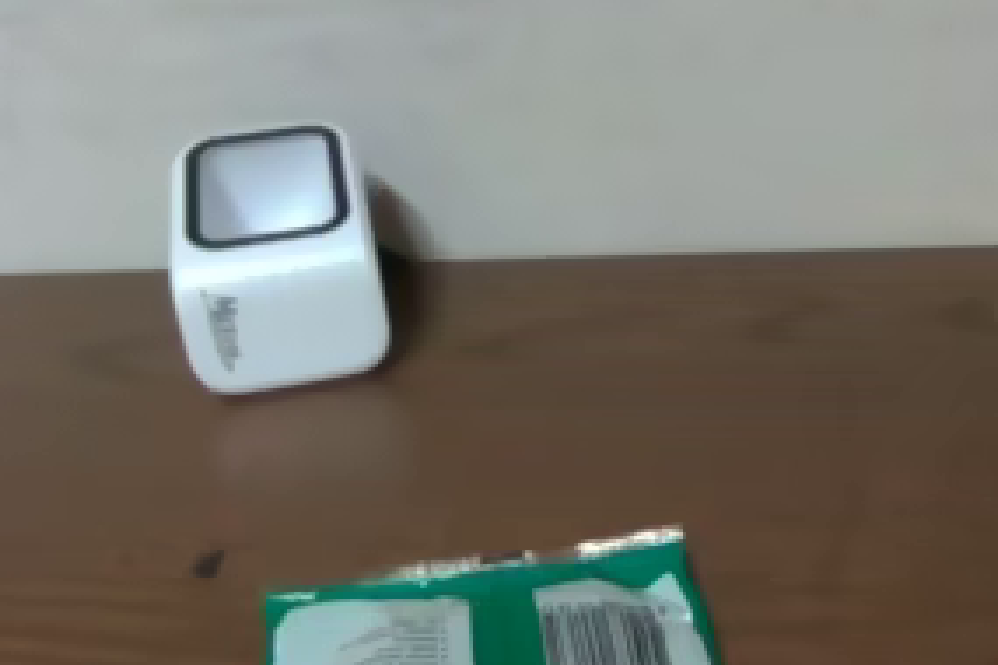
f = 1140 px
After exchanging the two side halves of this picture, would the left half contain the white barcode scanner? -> no
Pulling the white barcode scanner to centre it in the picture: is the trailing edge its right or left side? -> left
